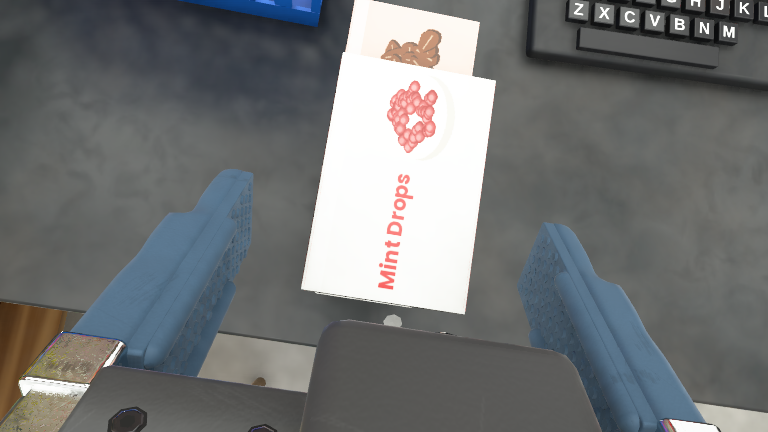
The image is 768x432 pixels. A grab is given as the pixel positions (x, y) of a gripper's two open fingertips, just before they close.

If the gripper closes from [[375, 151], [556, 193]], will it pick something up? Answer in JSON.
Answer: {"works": false, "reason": "finger_hits_object"}

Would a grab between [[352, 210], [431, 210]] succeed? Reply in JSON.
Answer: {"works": false, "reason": "too_narrow"}

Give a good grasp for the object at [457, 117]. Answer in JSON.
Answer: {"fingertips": [[298, 177], [486, 209]]}

